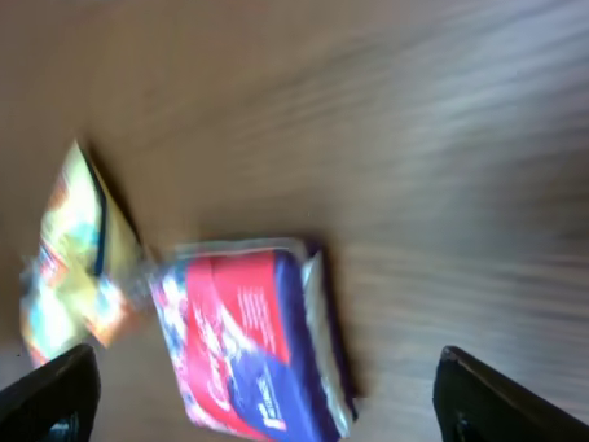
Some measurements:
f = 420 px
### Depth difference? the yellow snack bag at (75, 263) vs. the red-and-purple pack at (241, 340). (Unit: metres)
0.092 metres.

